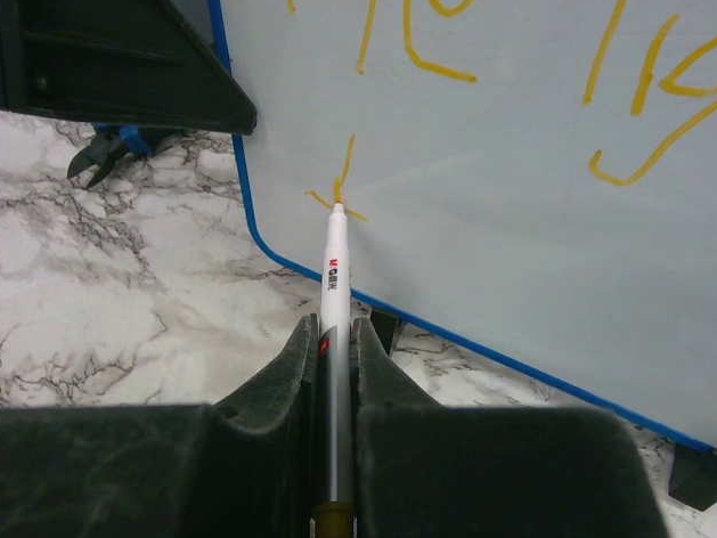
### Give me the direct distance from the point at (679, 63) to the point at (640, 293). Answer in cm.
7.4 centimeters

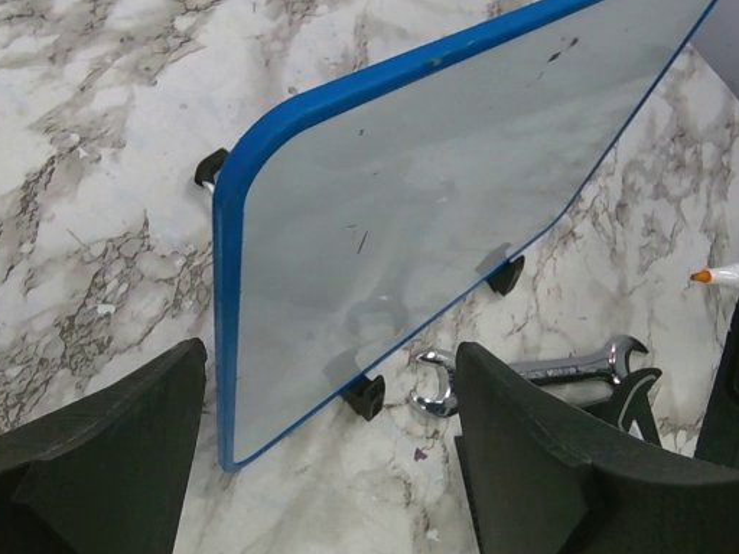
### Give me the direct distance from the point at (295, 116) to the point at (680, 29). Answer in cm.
25.6 centimeters

